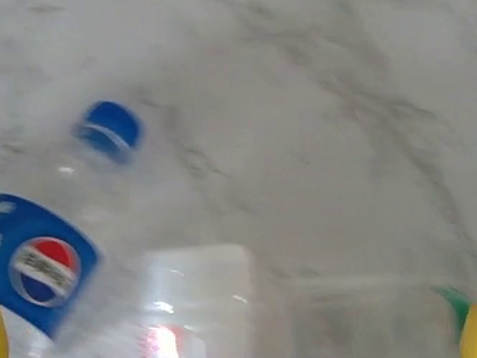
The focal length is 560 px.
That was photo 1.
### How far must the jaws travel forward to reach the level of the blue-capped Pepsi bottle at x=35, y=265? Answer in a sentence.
I'd say 3.9 in.

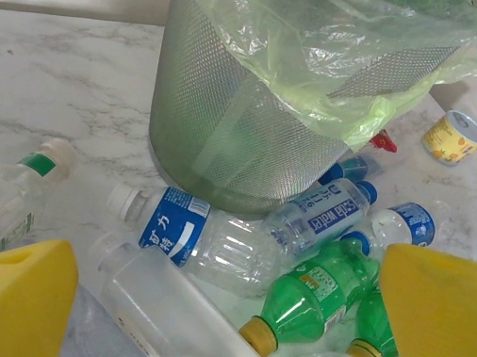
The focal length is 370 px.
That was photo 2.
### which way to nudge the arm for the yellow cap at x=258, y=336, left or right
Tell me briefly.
Should be right.

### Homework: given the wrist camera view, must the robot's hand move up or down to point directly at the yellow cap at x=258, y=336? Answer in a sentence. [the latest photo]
Move down in the image.

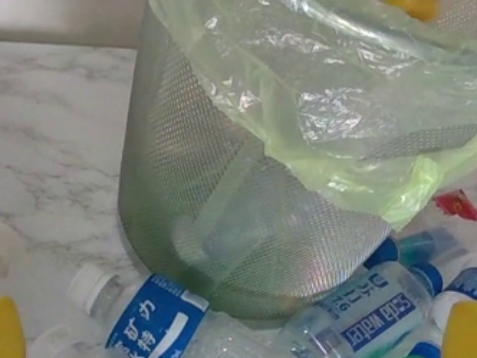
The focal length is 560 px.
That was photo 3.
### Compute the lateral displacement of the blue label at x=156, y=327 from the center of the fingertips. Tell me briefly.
1.9 in left, more or less.

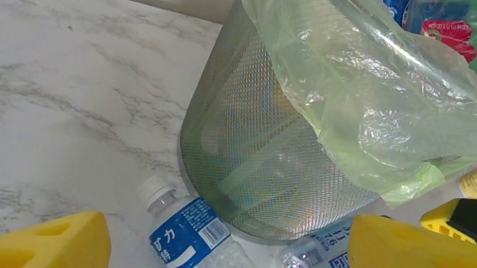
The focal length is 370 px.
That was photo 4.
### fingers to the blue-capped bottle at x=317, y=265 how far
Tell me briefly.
Looks like 11.9 in.

